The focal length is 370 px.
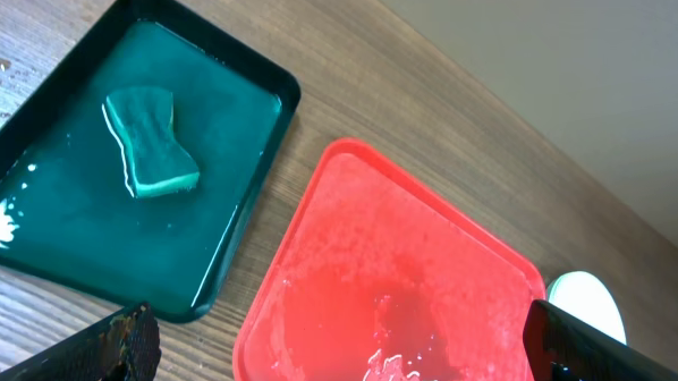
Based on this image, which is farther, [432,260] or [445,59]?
[445,59]

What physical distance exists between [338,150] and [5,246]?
31.0cm

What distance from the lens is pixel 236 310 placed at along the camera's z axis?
33.9 centimetres

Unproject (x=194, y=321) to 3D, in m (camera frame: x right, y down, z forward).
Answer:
(-0.125, 0.113, 0.318)

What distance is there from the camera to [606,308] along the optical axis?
60.8cm

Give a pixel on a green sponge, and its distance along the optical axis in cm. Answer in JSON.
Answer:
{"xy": [149, 144], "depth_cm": 31.2}

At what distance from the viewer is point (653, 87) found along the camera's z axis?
0.557m

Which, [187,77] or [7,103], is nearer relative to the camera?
[7,103]

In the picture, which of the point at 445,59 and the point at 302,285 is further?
the point at 445,59

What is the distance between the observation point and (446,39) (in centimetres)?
59.7

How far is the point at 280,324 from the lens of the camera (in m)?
0.352

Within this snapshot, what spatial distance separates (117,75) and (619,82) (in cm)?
68.8

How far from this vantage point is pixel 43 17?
32.9cm

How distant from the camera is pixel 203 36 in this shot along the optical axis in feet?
1.245

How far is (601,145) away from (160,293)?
764mm

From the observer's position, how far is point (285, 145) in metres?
0.414

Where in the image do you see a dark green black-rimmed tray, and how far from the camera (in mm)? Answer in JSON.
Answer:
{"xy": [70, 235], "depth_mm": 290}

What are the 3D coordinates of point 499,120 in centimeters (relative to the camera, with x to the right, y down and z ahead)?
(28.3, -12.3, 64.4)

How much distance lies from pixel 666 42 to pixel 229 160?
600 millimetres
